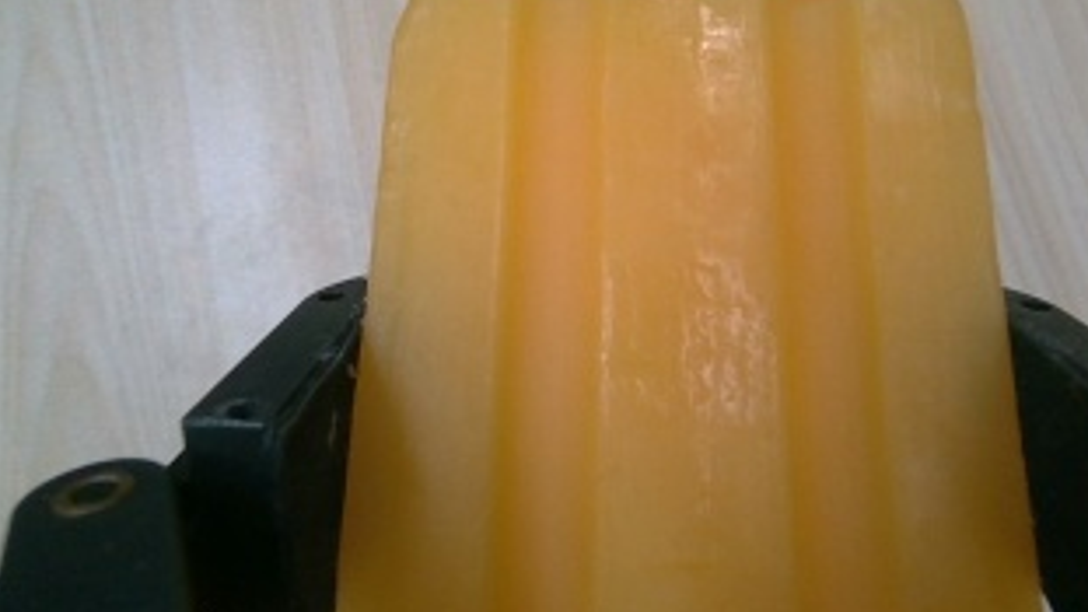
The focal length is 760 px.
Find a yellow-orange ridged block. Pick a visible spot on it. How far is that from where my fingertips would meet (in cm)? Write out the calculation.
Where the fingertips would meet: at (653, 306), depth ≈ 11.2 cm
Yellow-orange ridged block: at (683, 477), depth ≈ 7.2 cm
Ahead = object depth − fingertip depth = 7.2 − 11.2 = -4.0 cm
Right of the fingertips ≈ 0.0 cm
Down from the fingertips ≈ 1.4 cm
Distance = √(ahead² + right² + down²) = √((-4.0)² + 0.0² + 1.4²) = 4.2 cm
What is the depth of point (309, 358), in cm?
7.2
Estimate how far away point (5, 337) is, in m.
0.19
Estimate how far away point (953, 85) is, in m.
0.08
